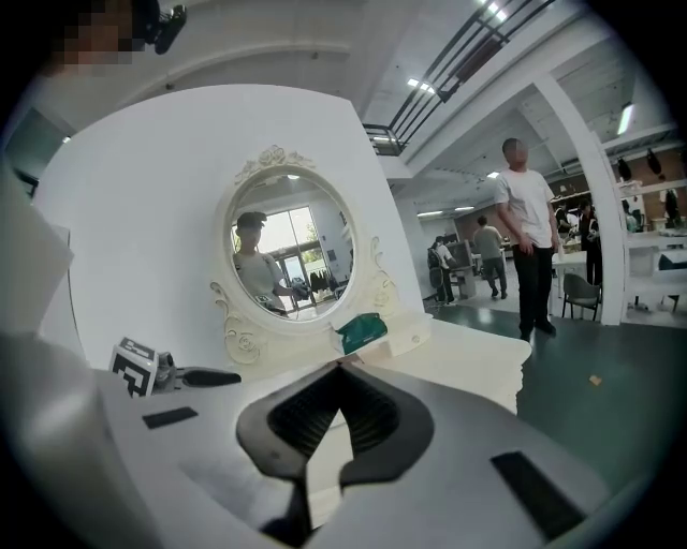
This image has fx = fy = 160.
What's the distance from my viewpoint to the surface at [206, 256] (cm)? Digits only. 44.2
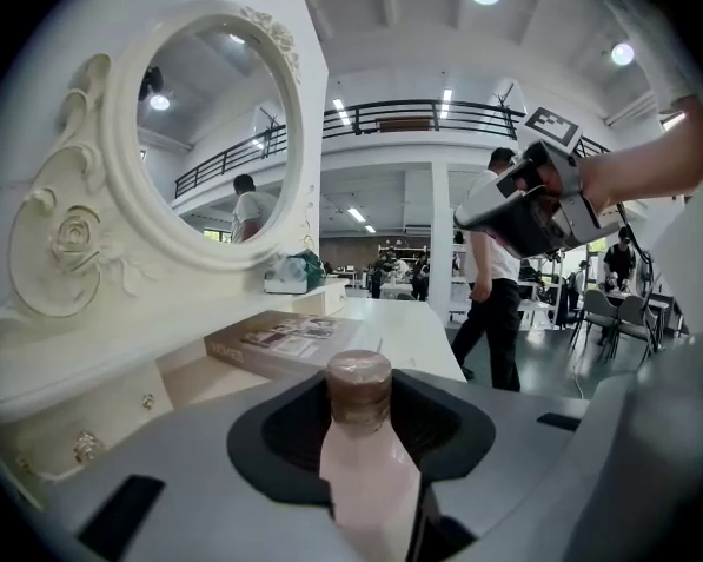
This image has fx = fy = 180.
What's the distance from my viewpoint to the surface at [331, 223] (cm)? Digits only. 472.0
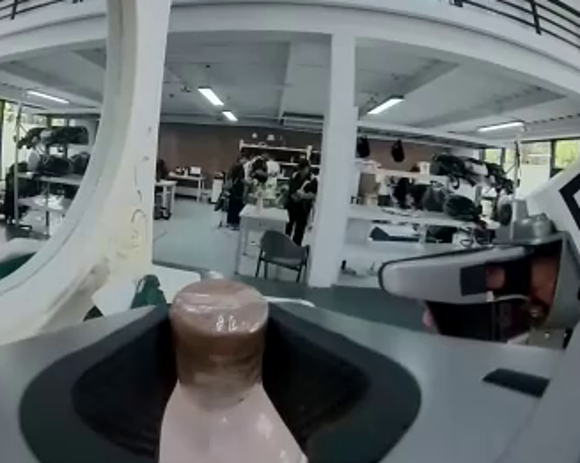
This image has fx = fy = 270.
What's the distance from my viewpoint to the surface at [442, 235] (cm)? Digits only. 338.7
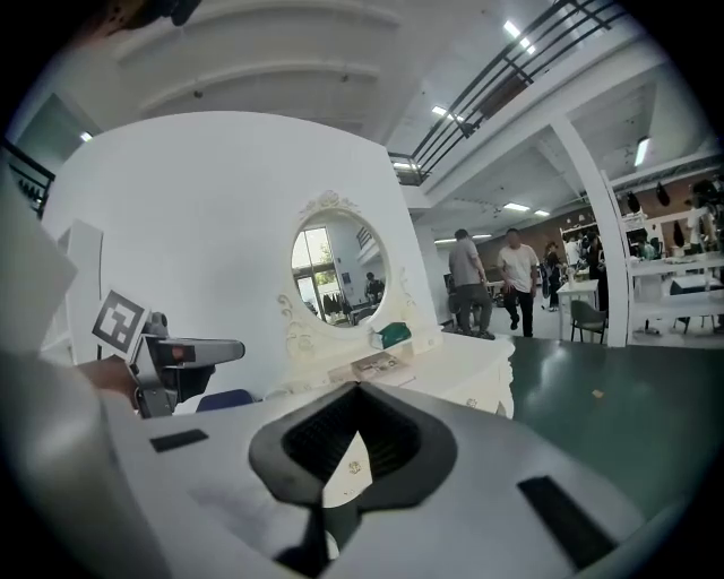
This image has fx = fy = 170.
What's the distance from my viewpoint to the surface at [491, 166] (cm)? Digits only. 164.5
